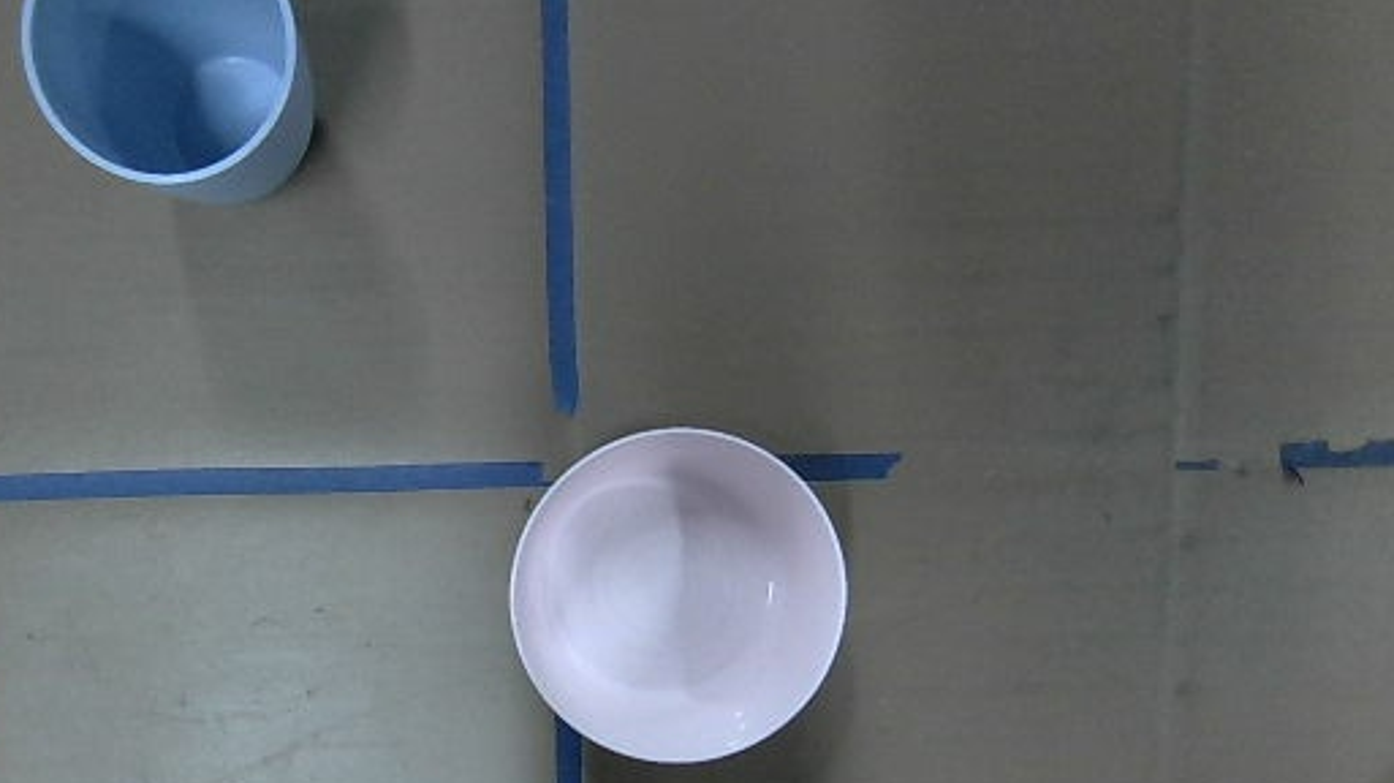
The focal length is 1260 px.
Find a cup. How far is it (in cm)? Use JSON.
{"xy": [161, 50], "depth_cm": 44.0}
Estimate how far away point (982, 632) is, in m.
0.495
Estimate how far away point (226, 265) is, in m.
0.472
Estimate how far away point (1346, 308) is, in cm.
48.1
